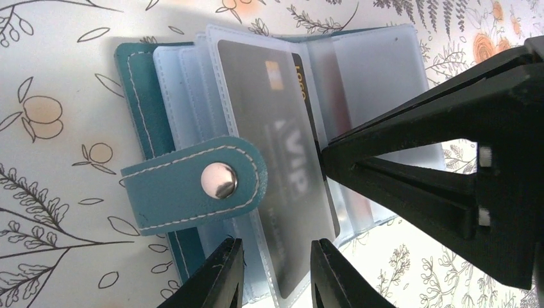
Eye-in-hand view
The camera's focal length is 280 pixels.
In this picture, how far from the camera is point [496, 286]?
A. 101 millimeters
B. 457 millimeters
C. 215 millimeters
C. 215 millimeters
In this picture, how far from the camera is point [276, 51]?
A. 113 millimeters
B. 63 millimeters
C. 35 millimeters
A. 113 millimeters
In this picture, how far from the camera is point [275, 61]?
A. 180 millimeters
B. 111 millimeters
B. 111 millimeters
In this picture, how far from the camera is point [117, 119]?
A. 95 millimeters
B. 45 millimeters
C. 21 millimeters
A. 95 millimeters
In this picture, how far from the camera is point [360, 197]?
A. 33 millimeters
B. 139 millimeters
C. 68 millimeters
B. 139 millimeters
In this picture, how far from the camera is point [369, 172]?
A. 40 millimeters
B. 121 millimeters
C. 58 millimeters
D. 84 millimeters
B. 121 millimeters
